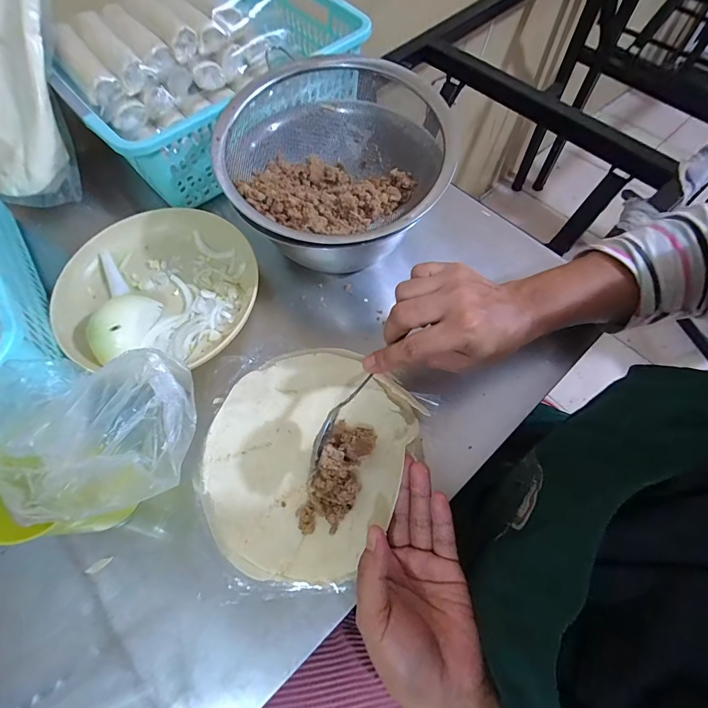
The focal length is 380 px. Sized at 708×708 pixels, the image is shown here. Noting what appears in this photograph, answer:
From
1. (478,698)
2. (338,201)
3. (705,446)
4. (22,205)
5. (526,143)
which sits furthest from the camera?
(526,143)

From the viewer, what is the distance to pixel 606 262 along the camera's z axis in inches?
11.83

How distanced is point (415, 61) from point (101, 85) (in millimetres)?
524

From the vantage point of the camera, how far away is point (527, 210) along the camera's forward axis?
135.8cm

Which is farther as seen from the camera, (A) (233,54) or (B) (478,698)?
(A) (233,54)

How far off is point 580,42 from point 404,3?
0.449 metres

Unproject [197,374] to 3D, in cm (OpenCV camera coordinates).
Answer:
(-14.4, 1.9, 35.3)

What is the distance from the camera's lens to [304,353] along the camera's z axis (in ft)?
1.154

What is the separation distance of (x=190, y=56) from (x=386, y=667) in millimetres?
572

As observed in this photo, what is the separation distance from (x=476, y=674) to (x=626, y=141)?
0.641 meters

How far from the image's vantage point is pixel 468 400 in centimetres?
38.0

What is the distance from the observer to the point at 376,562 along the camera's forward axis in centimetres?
23.0

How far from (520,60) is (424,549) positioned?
4.095 ft

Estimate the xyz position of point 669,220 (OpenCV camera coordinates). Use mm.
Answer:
(250, -106, 303)

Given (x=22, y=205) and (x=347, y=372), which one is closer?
(x=347, y=372)

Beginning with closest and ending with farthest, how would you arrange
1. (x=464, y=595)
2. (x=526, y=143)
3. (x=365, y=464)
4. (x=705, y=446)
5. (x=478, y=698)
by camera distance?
(x=705, y=446) → (x=478, y=698) → (x=464, y=595) → (x=365, y=464) → (x=526, y=143)

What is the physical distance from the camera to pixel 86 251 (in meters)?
0.394

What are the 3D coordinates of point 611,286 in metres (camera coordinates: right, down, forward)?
(0.195, -0.051, 0.289)

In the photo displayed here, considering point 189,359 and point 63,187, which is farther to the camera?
point 63,187

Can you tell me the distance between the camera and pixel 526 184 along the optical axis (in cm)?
139.5

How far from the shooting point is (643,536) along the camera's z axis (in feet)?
0.594

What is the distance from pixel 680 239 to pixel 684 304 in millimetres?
51

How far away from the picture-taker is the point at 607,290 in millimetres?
290
